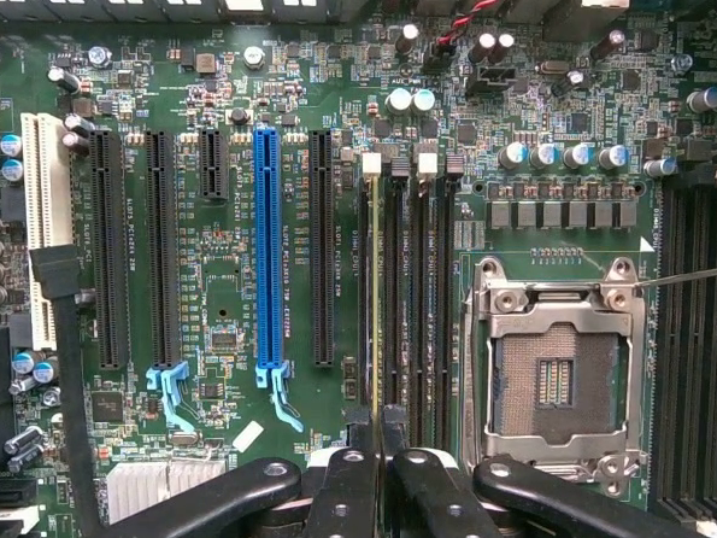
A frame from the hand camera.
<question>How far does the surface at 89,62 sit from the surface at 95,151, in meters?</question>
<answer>0.037 m</answer>
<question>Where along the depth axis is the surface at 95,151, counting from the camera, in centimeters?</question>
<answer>17.3 cm</answer>
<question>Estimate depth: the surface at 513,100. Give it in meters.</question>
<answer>0.191 m</answer>
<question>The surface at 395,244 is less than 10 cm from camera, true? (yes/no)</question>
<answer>no</answer>
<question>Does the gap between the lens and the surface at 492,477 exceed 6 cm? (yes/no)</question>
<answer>yes</answer>
